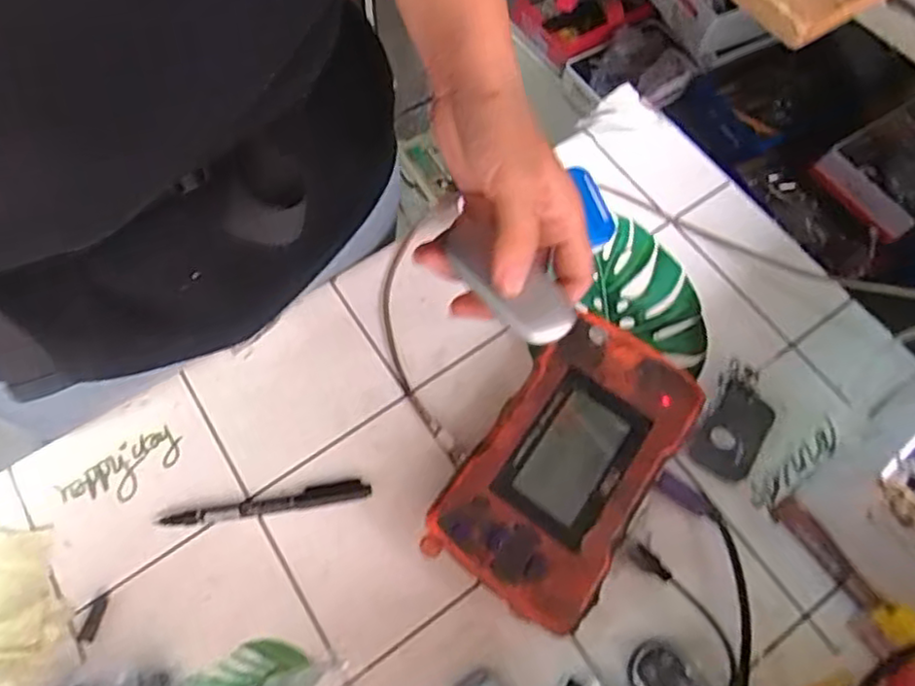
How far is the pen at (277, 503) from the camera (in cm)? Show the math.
Edge pixels: (157, 525), (372, 487)
True size across the line of sight: about 13.5 cm
Apparent size = sqrt((372 - 157)^2 + (525 - 487)^2) = 218 px
Focal length: about 670 px
Depth = focal length * true size / apparent size = 670 * 13.5 / 218 = 41.5 cm
